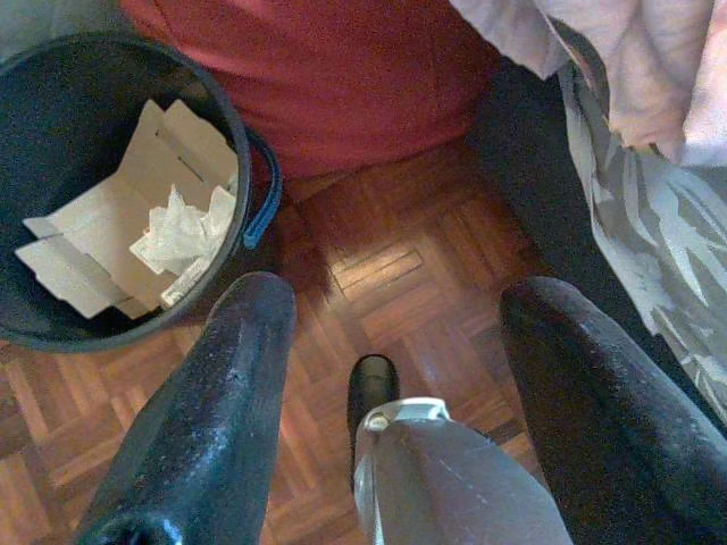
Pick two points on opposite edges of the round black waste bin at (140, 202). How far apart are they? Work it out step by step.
True span ~ 27.0 cm
Edge pixels: (140, 39), (140, 337)
Span in the image = 337 - 39 = 298 px
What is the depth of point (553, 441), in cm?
8.1
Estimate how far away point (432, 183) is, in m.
0.68
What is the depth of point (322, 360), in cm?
64.3
